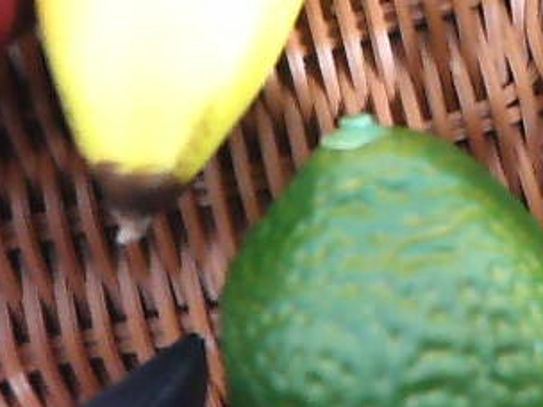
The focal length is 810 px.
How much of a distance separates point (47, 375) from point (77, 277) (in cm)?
1.9

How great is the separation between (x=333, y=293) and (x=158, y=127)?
3.3 cm

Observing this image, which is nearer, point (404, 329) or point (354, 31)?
point (404, 329)

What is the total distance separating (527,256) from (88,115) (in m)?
0.062

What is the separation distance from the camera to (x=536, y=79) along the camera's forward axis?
0.147 m

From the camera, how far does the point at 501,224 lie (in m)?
0.109

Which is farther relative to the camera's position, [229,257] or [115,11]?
[229,257]

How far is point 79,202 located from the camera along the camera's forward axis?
6.25 inches

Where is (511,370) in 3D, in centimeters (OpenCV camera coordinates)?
(3.0, 2.1, 10.0)

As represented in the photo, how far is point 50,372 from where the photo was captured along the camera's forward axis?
162mm

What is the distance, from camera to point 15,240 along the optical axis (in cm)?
16.1

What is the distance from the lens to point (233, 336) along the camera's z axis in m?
0.106

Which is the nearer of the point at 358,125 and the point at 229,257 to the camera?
the point at 358,125

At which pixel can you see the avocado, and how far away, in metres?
(418, 390), 0.102 metres

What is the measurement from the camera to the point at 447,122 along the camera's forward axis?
5.91 inches

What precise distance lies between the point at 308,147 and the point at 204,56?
4.8 cm

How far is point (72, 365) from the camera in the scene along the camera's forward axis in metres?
0.163

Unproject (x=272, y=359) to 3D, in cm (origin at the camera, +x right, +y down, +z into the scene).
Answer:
(0.0, 2.0, 10.8)
